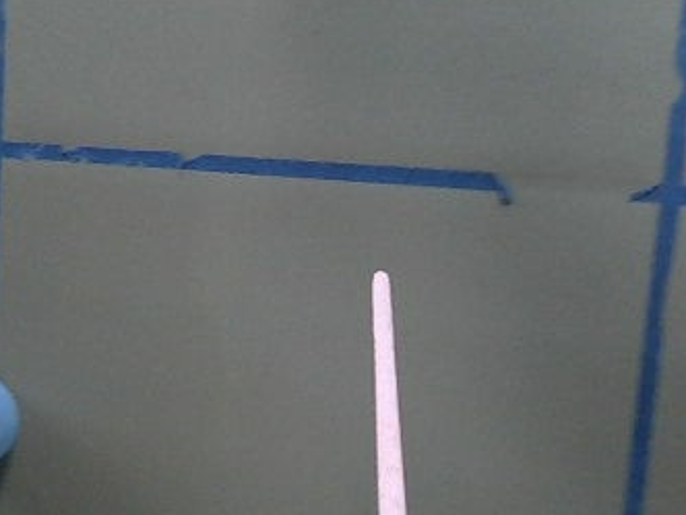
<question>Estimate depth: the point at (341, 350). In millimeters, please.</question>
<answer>524</answer>
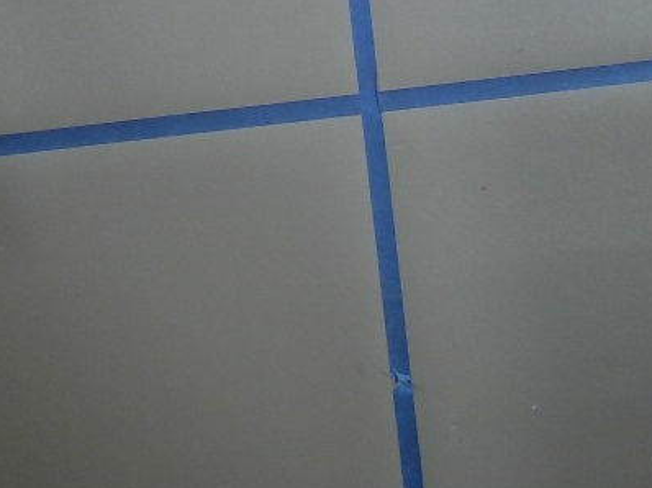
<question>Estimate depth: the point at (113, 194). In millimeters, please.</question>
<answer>365</answer>
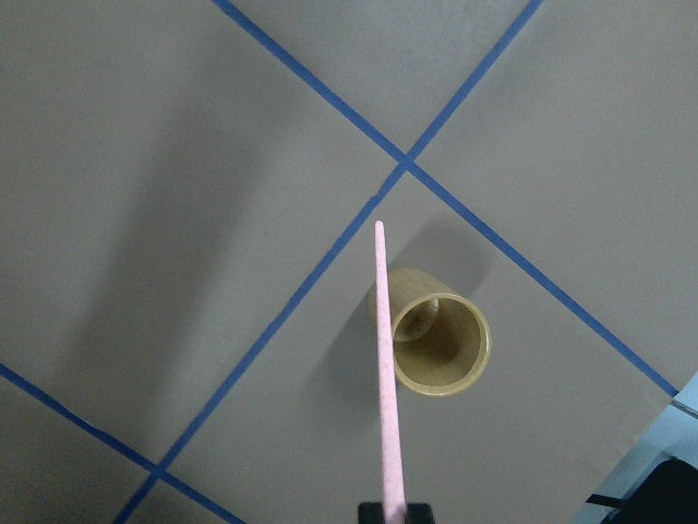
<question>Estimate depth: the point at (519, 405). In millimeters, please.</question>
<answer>535</answer>
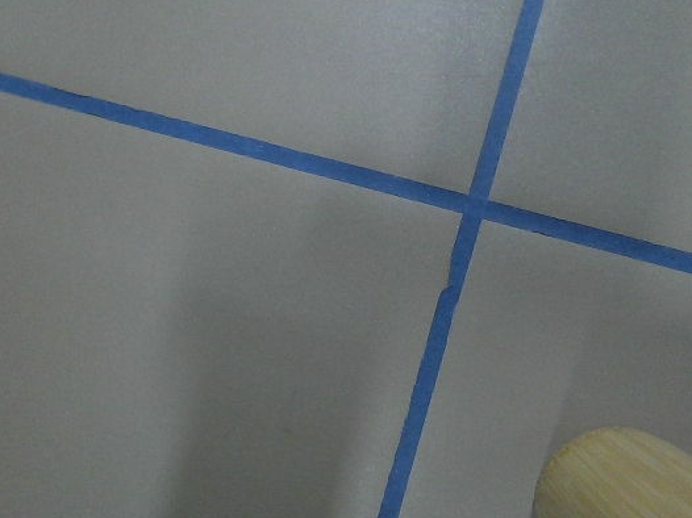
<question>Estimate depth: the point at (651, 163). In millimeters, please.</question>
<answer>301</answer>
